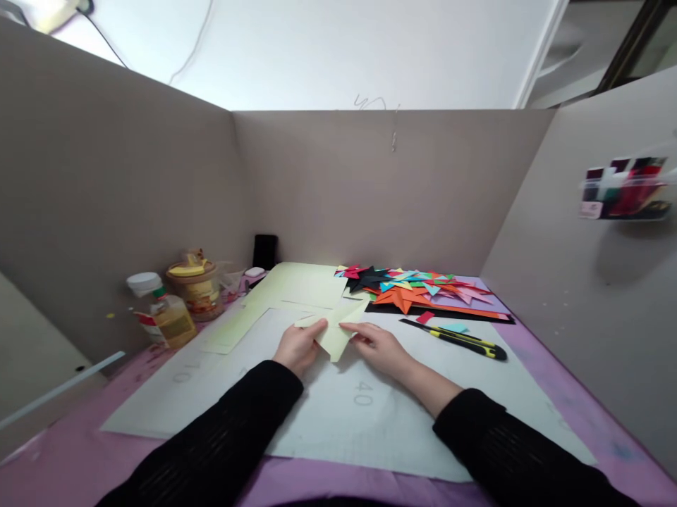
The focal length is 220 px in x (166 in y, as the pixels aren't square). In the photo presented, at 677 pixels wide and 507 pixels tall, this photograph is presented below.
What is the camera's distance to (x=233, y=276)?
620 millimetres

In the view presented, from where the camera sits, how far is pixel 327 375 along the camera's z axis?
1.256 feet

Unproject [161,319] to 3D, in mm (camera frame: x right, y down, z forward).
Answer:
(-314, 156, 405)

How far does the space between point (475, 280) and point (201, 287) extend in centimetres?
77.3

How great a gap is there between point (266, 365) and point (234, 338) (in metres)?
0.151

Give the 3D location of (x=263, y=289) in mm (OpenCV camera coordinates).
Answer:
(-215, 138, 645)

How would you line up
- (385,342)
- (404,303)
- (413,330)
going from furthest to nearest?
(404,303), (413,330), (385,342)

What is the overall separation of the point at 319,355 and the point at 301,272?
1.251 ft

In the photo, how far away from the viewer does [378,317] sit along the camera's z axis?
1.733 feet

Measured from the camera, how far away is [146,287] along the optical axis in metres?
0.379

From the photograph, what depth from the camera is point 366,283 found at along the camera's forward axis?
64.9 centimetres

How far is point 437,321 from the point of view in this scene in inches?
20.54

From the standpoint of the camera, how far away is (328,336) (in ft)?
1.323

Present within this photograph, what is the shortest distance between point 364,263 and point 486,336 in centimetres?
43.7

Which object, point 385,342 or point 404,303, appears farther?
point 404,303

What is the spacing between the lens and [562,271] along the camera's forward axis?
0.418 m

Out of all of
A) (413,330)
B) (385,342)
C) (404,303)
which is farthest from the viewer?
(404,303)

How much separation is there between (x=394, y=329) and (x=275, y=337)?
10.17 inches

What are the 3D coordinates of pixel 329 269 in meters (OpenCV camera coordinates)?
(-0.027, 0.074, 0.751)

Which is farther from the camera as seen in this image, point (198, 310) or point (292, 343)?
point (198, 310)

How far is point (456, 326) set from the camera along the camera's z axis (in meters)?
0.508

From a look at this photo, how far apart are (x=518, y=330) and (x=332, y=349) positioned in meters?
0.449
